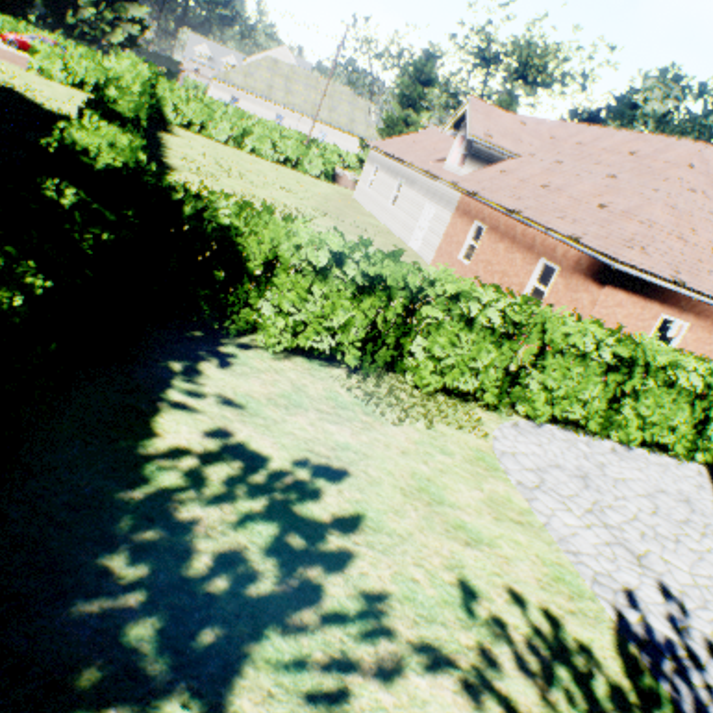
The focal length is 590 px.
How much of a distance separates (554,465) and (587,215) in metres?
9.97

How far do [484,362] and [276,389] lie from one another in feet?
13.5

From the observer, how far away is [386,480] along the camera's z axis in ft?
26.3

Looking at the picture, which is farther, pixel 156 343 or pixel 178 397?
pixel 156 343

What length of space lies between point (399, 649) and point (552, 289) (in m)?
13.8

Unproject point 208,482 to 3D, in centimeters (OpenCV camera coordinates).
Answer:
(-162, 135, 652)

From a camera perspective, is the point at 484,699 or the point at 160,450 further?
the point at 160,450

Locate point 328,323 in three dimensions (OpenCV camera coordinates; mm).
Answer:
(-487, -596, 10044)

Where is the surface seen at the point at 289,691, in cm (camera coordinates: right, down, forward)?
(-52, 254, 470)

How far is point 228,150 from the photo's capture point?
35.5m

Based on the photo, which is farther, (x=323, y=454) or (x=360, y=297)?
(x=360, y=297)

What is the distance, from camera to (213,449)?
7111mm

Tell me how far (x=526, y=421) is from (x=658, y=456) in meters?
3.55

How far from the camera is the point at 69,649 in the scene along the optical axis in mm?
4287

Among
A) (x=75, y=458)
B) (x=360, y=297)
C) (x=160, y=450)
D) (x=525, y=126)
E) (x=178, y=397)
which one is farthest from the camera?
(x=525, y=126)

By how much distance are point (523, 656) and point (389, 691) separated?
1.70 m

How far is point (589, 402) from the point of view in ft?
40.1

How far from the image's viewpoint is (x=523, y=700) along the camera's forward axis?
18.3ft

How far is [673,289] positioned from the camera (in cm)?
1551

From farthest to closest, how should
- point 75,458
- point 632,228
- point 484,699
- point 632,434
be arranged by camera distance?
point 632,228 → point 632,434 → point 75,458 → point 484,699

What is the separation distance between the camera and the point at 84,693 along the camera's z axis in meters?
4.07

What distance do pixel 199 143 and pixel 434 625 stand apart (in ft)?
107

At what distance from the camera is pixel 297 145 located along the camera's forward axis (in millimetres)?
38627
